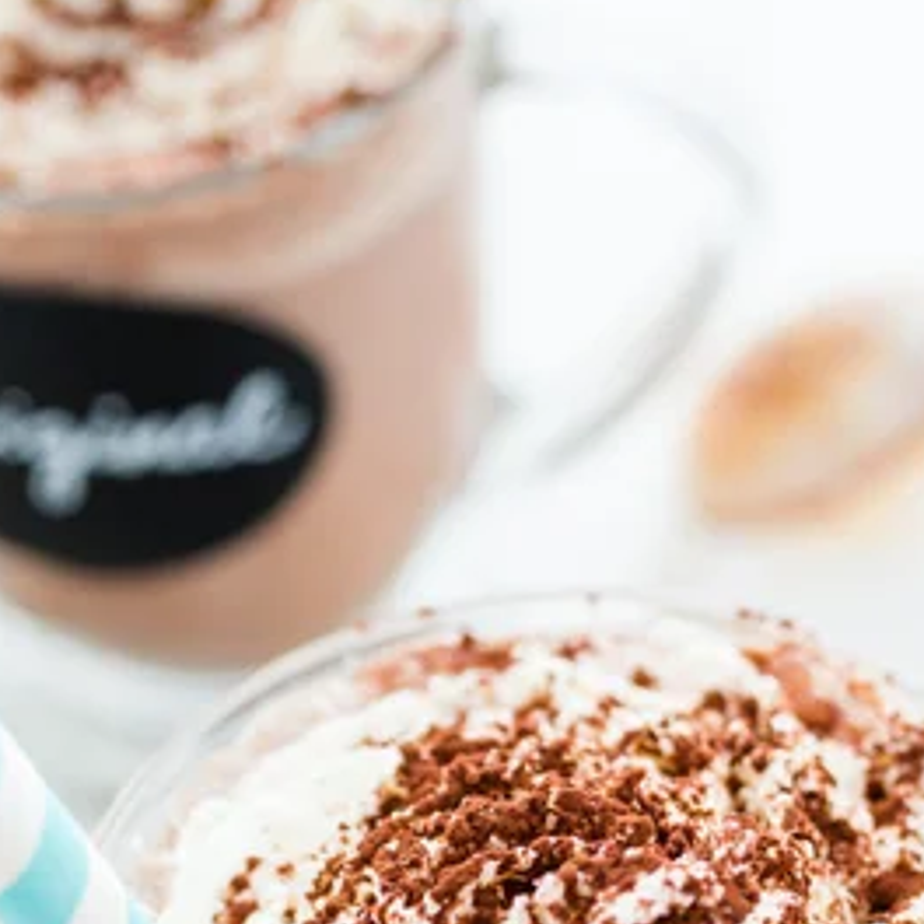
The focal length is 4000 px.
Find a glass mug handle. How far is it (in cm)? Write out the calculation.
Pixel: (656, 327)
Edges: (579, 449), (649, 82)
Span in pixels = √((649 - 579)² + (449 - 82)²) = 374 px
True span ≈ 4.9 cm
Depth = focal length · true span / span in pixels = 4000 · 4.9 / 374 = 52.4 cm
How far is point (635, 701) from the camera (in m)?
0.363
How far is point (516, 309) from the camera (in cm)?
58.3
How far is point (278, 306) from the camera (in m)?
0.457
